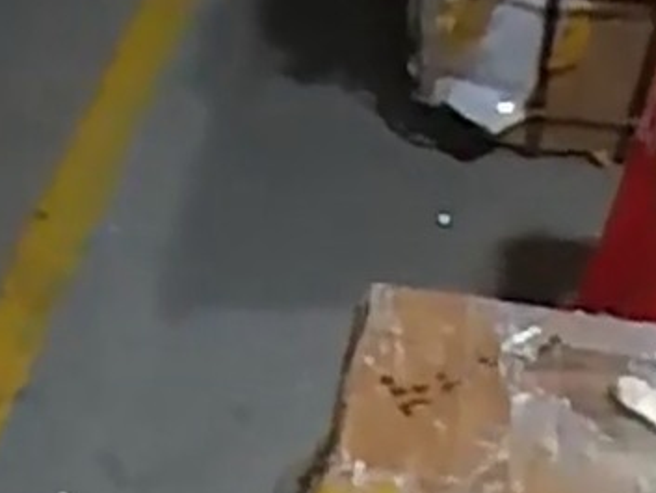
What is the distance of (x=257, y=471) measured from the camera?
6.111ft

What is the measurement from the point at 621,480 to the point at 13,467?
3.872 feet

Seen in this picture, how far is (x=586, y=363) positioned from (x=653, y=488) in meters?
0.11

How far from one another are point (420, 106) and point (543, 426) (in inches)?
57.41

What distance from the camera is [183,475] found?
206.6 centimetres

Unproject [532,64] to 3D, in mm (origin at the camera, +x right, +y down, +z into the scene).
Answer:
(300, -267, 2183)

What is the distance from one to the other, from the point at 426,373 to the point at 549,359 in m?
0.08

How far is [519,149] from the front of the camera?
7.568 ft

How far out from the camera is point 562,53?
214.1 cm

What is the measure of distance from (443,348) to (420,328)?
19 mm

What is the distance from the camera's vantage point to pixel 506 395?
88.7 cm

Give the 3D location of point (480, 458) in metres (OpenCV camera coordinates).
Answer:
(0.088, 0.122, 0.853)

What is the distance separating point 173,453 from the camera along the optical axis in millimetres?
2074

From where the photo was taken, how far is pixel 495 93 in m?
2.22

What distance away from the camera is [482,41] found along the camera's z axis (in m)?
2.15

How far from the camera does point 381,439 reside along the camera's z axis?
0.89 m

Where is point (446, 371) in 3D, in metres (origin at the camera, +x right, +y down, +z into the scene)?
(0.073, 0.076, 0.909)

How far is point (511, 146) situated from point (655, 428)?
146.2 cm
